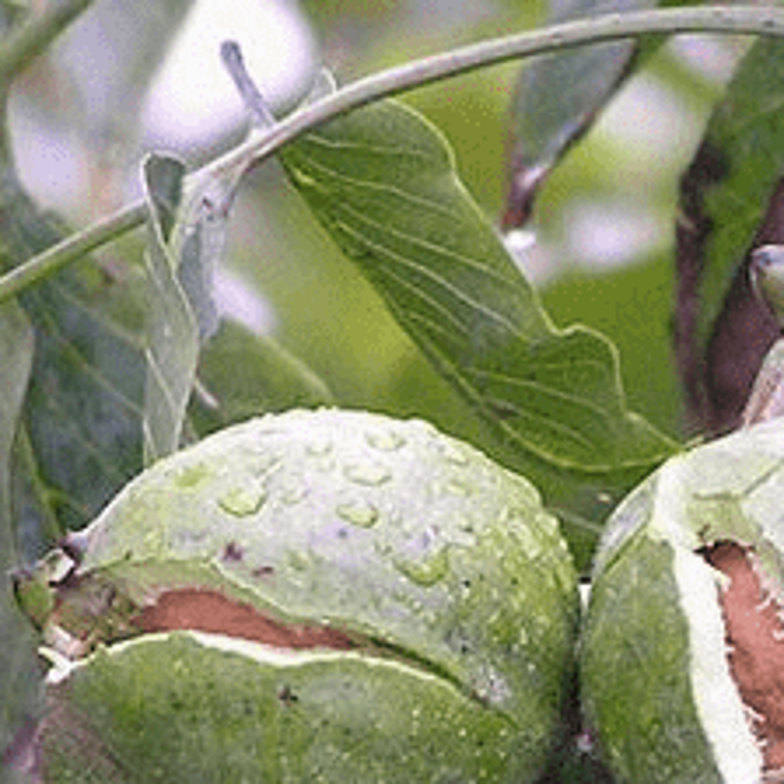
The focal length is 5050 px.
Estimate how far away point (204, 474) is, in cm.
42.0
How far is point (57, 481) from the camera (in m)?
0.59
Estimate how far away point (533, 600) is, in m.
0.42
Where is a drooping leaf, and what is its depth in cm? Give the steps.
Position in the image: (474, 309)
Edges: (330, 124), (621, 491)
Apparent size = √((621 − 330)² + (491 − 124)²) = 468 px
True size ≈ 5.0 cm
Distance from the camera = focal length × true size / apparent size = 5050 × 5.0 / 468 = 54.0 cm
